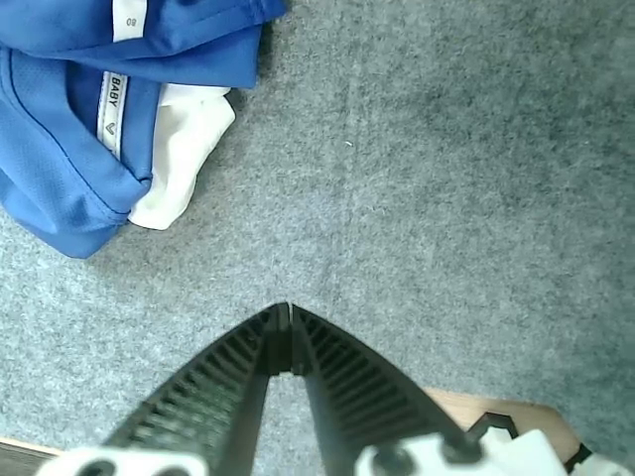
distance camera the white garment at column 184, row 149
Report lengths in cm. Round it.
In camera coordinates, the white garment at column 184, row 149 has a depth of 22 centimeters.

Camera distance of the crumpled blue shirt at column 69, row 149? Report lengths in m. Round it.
In this image, the depth of the crumpled blue shirt at column 69, row 149 is roughly 0.21 meters.

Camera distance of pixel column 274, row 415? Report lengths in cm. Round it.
Pixel column 274, row 415 sits 27 centimeters from the camera.

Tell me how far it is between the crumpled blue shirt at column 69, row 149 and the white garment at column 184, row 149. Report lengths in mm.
The straight-line distance between the crumpled blue shirt at column 69, row 149 and the white garment at column 184, row 149 is 50 millimeters.

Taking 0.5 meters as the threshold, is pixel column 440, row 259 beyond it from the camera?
no

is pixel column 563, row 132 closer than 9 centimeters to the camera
no

